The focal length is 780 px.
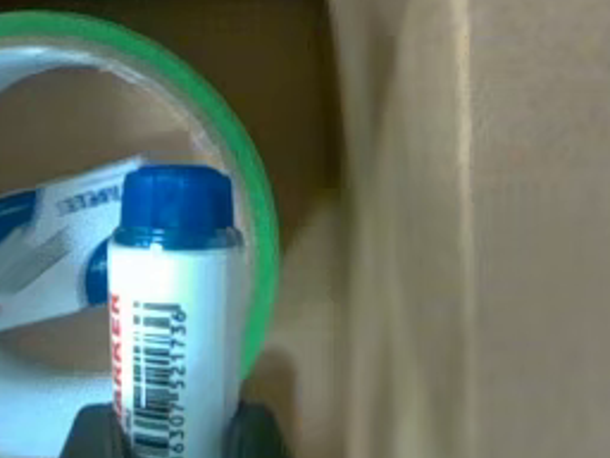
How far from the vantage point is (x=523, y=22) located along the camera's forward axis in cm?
8.4

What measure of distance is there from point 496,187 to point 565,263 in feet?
0.038

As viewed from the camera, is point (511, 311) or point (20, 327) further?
point (20, 327)

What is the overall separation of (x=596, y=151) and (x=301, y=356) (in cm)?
11.2

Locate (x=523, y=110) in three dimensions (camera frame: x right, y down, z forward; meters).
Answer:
(0.023, -0.013, 0.085)

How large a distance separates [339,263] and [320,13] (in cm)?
5.7

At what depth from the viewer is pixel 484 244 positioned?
0.283ft

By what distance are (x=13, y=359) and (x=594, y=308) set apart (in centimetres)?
13.0

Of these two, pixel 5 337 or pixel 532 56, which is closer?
pixel 532 56

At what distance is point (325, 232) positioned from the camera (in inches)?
7.25

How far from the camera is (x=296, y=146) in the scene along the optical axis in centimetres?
18.1

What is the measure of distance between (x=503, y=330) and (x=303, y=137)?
10.0 centimetres

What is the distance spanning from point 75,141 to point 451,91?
106mm

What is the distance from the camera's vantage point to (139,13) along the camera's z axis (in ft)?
0.562

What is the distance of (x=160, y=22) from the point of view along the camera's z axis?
0.565ft

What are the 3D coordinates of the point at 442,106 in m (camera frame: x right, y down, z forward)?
(0.015, -0.014, 0.091)

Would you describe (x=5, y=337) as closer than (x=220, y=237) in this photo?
No

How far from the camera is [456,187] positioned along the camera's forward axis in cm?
8.8

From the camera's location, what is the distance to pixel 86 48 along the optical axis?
0.131 metres

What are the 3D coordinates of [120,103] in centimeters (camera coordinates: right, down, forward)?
(-4.1, -2.8, 16.9)

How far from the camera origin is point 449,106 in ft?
0.292
